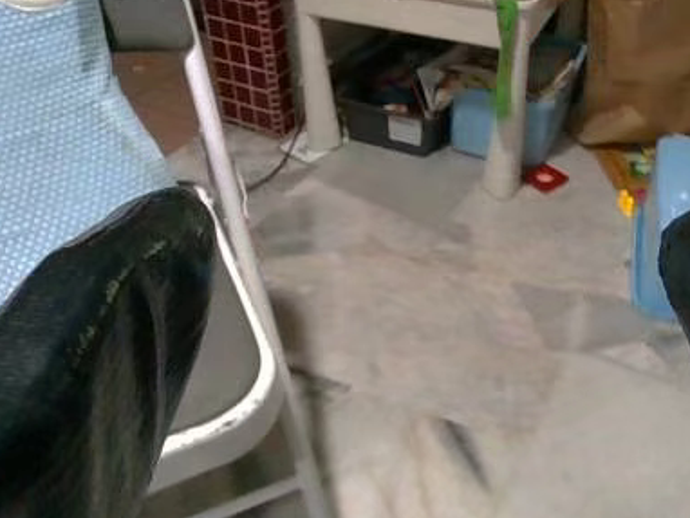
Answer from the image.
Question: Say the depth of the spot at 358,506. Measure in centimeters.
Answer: It's about 96.0 cm away.

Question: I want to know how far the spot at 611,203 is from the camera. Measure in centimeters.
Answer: I'd say 135.6 cm.

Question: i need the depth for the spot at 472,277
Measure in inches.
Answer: It's 48.8 in away.

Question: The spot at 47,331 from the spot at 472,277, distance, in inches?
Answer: They're about 47.2 in apart.

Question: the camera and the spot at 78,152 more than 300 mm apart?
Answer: Yes

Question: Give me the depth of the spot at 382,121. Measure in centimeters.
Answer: About 149.0 cm.

